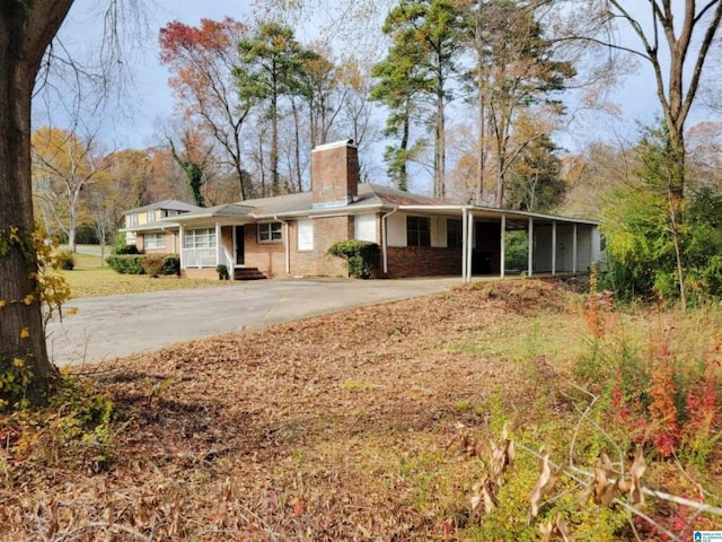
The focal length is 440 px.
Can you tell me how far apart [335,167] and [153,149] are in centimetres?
3099

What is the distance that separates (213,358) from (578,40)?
13569 mm

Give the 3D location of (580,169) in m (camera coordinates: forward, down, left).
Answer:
(33.94, -7.75, -16.85)

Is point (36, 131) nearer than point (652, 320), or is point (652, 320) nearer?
point (36, 131)

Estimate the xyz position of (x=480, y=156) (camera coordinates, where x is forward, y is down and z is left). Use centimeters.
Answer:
(2519, -653, -678)

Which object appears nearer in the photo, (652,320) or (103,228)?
(652,320)

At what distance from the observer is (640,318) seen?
27.1ft

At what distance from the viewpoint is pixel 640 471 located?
1.31 metres

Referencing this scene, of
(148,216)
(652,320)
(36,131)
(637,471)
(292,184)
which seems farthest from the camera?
(292,184)

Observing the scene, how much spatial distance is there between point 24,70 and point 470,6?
19.4 m

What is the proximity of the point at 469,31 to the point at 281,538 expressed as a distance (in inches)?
997

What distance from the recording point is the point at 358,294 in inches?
461

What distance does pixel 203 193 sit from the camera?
43.0 metres

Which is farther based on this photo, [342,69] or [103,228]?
[103,228]

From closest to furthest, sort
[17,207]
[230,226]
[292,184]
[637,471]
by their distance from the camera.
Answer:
[637,471]
[17,207]
[230,226]
[292,184]

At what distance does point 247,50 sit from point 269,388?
102 ft

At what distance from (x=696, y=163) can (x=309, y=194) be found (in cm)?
1584

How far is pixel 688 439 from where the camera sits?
297cm

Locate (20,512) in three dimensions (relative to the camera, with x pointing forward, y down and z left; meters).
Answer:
(2.32, 1.26, 1.78)

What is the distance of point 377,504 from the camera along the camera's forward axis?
259cm

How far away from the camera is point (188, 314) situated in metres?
9.41

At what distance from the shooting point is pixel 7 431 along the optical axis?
2857 millimetres

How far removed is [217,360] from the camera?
223 inches
